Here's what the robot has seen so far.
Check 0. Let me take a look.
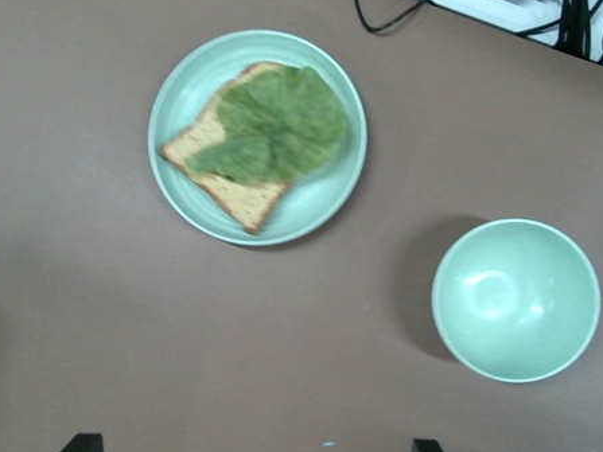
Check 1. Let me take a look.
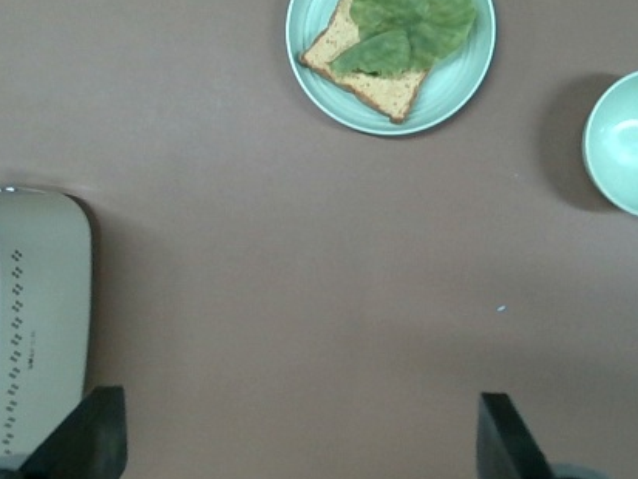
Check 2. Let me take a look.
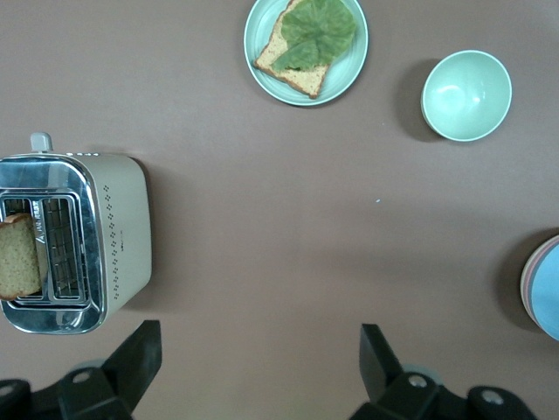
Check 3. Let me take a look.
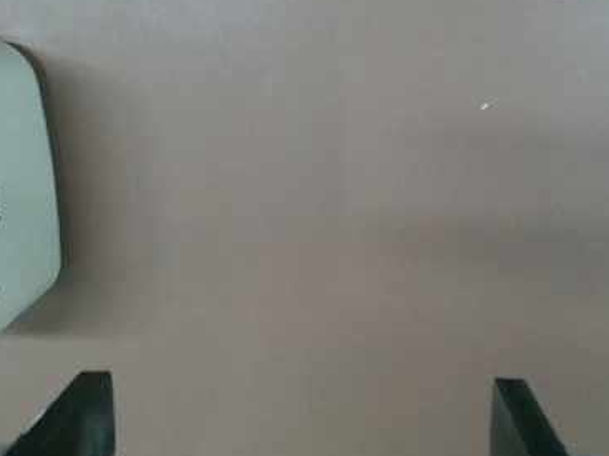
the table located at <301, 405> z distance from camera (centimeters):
68.4
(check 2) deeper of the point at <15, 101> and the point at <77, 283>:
point at <15, 101>
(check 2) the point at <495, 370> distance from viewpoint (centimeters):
64.3
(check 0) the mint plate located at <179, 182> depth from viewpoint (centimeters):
49.3
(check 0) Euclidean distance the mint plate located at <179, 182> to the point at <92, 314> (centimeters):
15.4
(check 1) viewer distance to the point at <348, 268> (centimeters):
60.0
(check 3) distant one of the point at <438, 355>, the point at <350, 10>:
point at <438, 355>
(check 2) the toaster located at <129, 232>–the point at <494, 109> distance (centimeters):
61.2
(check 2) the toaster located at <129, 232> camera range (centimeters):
53.0
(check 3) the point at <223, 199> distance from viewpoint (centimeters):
62.7
